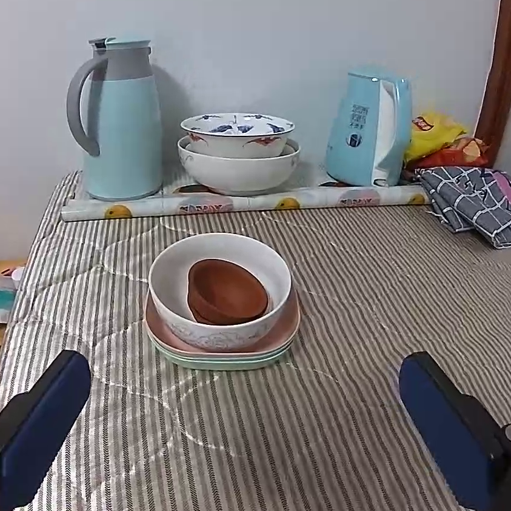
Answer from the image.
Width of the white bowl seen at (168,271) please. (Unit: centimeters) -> The width of the white bowl seen at (168,271) is 11.9 cm.
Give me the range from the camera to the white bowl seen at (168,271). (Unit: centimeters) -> Measured from the camera, the white bowl seen at (168,271) is 33.3 cm away.
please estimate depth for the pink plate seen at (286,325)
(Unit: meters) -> The pink plate seen at (286,325) lies at roughly 0.321 m from the camera.
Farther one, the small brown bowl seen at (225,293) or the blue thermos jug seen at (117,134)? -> Of the small brown bowl seen at (225,293) and the blue thermos jug seen at (117,134), the more remote from the camera is the blue thermos jug.
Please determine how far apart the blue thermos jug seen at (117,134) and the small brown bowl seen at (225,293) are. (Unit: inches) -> A string stretched from the blue thermos jug seen at (117,134) to the small brown bowl seen at (225,293) would measure 12.0 in.
